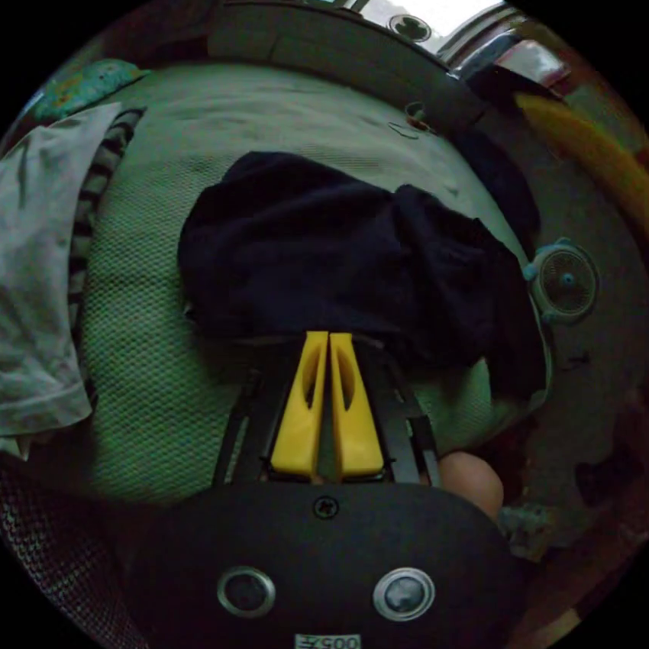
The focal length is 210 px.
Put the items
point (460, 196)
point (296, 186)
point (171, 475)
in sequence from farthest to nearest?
point (460, 196) > point (296, 186) > point (171, 475)

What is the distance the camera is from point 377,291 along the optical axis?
345 millimetres

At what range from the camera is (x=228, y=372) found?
25.2 centimetres

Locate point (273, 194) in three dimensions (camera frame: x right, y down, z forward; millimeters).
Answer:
(-79, -204, 299)

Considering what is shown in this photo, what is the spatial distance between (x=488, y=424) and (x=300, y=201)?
2.106ft

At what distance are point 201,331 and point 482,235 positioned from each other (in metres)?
0.779

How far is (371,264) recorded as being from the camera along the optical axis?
1.161 feet

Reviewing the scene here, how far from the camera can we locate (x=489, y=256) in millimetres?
523

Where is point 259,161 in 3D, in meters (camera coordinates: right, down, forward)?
(-0.106, -0.271, 0.291)

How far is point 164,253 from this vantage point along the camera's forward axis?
0.256 metres

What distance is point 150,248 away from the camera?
24.8 centimetres

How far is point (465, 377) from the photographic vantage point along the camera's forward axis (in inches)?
15.01

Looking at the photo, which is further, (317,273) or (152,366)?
(317,273)

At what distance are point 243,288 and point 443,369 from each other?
365 mm

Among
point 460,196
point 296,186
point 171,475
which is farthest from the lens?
point 460,196

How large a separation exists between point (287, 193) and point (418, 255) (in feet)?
0.825

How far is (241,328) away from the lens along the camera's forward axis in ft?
0.798

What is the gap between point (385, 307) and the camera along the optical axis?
34.4 centimetres

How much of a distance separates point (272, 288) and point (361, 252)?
0.561 ft

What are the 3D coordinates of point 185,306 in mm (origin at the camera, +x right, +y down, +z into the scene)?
(-183, -27, 250)

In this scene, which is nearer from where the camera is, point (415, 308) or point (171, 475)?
point (171, 475)

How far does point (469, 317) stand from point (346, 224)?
0.281 meters

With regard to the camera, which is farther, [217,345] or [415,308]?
[415,308]
